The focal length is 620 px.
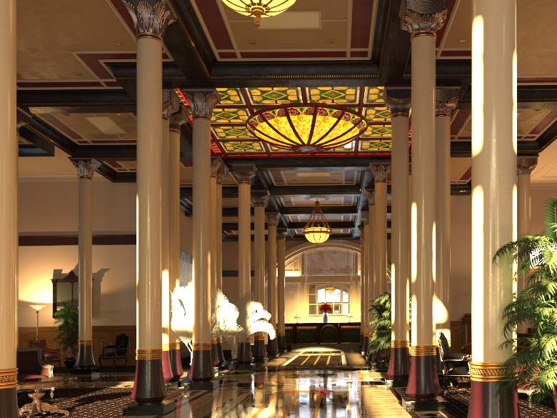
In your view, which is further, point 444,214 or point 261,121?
point 261,121

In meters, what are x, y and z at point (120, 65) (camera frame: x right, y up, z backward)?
(-2.95, 2.60, -12.71)

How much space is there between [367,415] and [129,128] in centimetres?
1096

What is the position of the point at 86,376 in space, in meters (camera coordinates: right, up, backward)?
(-4.89, -4.30, -16.04)

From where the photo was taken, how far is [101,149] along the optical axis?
18.1 metres

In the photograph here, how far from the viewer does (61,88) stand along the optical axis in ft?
46.0

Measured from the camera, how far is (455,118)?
15316 millimetres

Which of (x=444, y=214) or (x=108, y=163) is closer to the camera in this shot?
(x=444, y=214)

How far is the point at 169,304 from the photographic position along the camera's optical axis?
13.2 metres

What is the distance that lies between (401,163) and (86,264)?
31.4 feet

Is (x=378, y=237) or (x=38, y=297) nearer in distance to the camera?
(x=378, y=237)

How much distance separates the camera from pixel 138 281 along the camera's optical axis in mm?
9043

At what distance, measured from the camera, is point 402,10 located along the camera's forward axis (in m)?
9.62

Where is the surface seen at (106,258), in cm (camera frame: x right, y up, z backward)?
(-566, -168, -2134)

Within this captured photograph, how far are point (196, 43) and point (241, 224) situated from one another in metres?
7.58

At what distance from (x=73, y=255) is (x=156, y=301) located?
13432 mm

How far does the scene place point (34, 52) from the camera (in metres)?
12.4

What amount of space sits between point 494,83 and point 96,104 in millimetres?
10838

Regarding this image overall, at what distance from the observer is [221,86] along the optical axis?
42.3 feet

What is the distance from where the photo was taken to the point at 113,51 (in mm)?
12232

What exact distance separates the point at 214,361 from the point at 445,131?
8693 mm

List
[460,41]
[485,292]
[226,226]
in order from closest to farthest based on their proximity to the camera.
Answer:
[485,292]
[460,41]
[226,226]

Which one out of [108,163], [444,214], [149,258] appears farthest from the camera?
[108,163]
